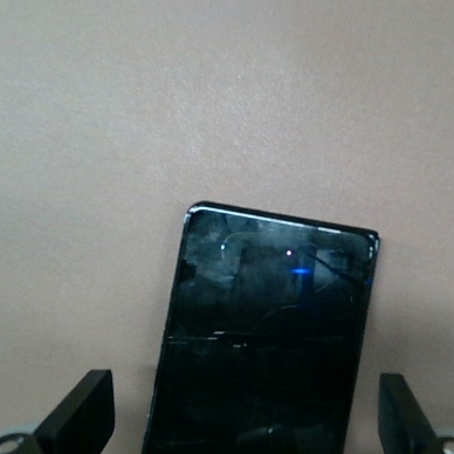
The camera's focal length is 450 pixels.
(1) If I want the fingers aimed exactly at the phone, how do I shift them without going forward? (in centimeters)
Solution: Right 0.4 centimeters; up 1.1 centimeters.
